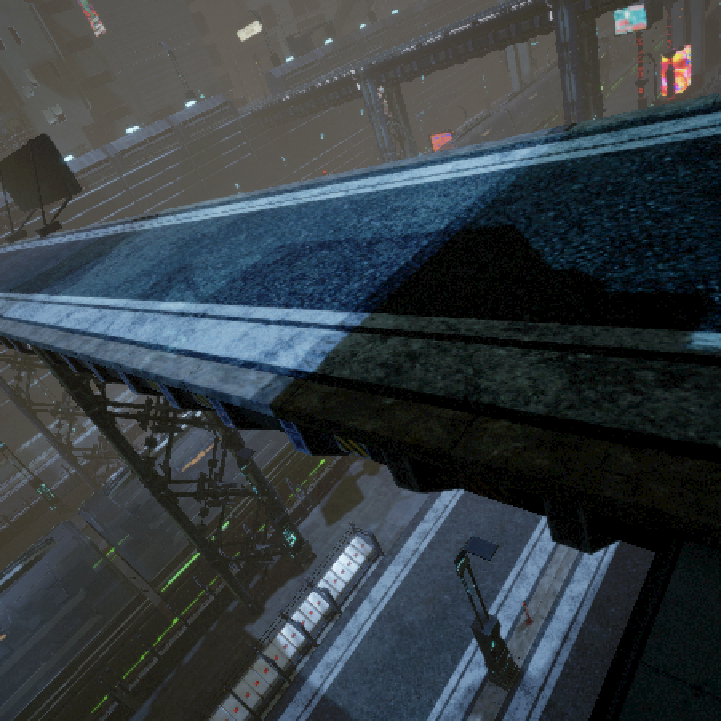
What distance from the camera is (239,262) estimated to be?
249 inches

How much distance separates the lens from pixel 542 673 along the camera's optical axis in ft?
40.5

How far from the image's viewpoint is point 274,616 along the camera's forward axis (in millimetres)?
16182

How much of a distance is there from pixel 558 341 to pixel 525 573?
13918 millimetres

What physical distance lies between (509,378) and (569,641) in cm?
1307

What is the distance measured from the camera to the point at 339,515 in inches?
745

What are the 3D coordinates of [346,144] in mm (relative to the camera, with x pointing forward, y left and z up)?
(53731, 1618, 21937)

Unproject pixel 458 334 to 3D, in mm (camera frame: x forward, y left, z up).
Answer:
(3204, -594, 150)

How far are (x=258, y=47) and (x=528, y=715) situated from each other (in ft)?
272

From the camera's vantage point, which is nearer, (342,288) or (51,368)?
(342,288)

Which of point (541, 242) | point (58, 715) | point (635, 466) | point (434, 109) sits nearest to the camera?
point (635, 466)

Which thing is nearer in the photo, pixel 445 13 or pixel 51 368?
pixel 51 368

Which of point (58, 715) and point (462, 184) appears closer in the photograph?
point (462, 184)

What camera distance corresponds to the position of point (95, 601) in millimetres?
17496

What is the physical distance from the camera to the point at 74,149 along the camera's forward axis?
153 feet

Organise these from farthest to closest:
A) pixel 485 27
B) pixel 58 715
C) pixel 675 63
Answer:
1. pixel 675 63
2. pixel 485 27
3. pixel 58 715

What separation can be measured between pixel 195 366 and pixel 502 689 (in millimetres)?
12450

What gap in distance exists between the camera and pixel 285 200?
27.5 ft

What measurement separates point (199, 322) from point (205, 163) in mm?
42101

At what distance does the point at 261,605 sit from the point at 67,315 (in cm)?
1301

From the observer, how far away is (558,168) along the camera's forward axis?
198 inches

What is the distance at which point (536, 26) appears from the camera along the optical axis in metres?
28.8

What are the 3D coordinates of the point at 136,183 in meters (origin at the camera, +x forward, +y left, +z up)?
(38.68, 16.95, 13.28)
